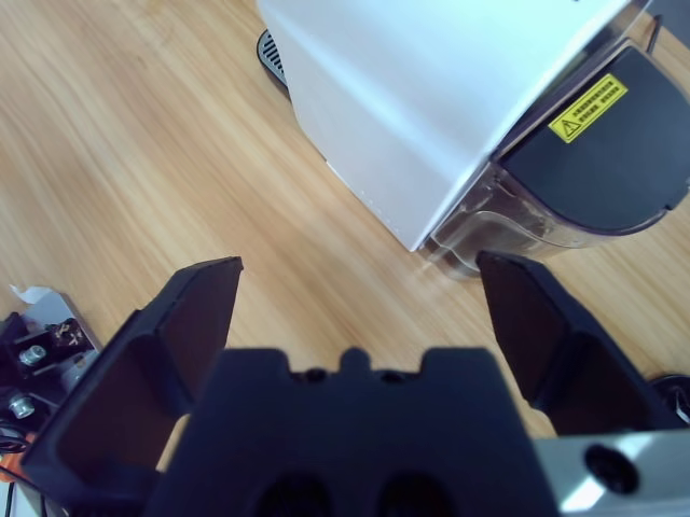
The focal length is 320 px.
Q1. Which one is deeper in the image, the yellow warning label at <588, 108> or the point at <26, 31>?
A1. point at <26, 31>

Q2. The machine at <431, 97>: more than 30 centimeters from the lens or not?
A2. No

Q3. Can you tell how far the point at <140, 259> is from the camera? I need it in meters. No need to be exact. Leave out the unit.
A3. 0.31

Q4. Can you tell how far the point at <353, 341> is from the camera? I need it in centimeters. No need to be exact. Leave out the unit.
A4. 29

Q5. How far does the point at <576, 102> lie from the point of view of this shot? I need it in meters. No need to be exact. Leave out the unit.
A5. 0.15

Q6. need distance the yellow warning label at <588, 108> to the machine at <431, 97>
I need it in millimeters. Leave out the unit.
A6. 74

